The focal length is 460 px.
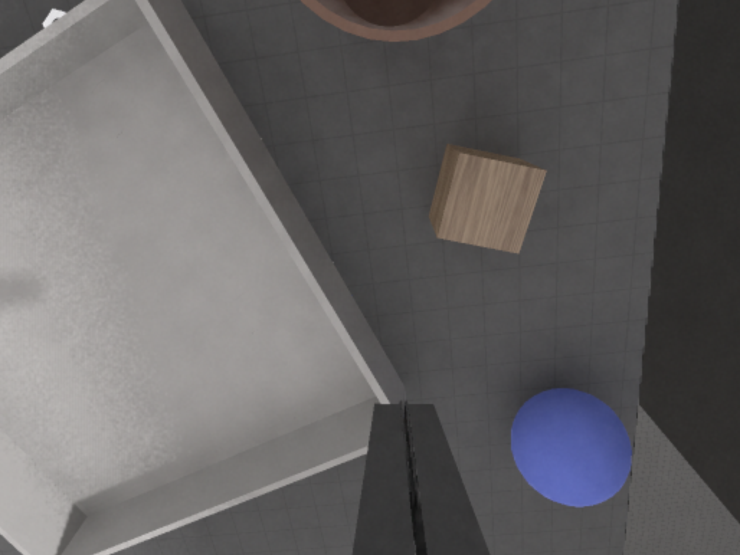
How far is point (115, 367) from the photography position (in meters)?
0.301

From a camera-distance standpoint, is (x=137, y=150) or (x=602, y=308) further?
(x=602, y=308)

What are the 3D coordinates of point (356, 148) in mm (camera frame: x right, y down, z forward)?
(-7, -70, 250)

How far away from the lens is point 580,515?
0.347 meters

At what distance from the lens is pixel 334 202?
261mm

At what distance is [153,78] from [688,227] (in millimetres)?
840

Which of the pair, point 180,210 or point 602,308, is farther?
point 602,308

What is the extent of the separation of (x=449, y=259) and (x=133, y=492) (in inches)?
11.39

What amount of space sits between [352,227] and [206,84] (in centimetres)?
10.5

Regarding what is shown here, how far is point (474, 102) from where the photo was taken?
0.789 feet

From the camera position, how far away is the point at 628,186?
25.6cm

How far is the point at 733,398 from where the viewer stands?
71.7 centimetres

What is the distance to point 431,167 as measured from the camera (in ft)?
0.831

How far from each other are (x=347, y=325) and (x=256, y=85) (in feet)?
0.442

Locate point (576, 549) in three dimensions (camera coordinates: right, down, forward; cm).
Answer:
(16.0, 21.1, 36.1)

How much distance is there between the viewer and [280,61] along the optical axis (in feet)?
0.769
